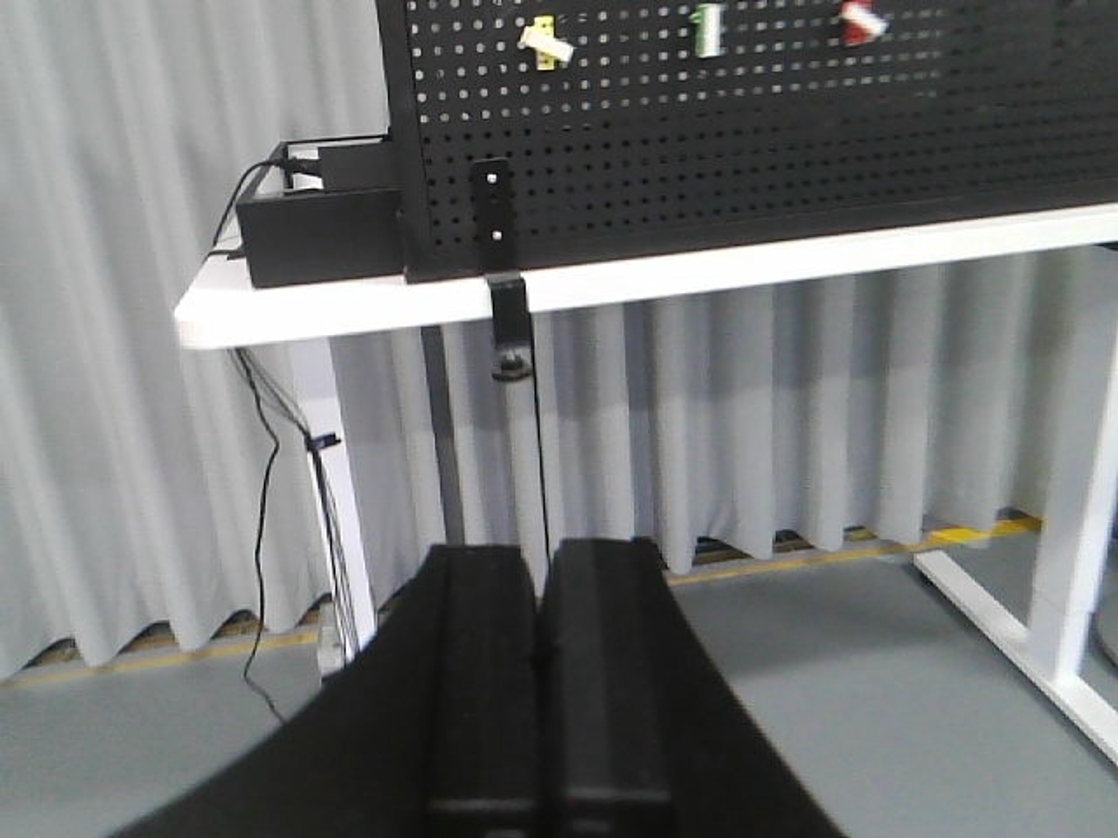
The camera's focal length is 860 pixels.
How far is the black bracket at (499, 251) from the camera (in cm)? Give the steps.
Actual span ≈ 17.9 cm
Endpoints: (489, 159), (515, 379)
Apparent span = sqrt((515 - 489)^2 + (379 - 159)^2) = 222 px
Distance = focal length * actual span / apparent span = 860 * 17.9 / 222 = 69.3 cm
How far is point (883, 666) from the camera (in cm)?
145.1
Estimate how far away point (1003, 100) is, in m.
0.742
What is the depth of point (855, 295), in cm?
154.7
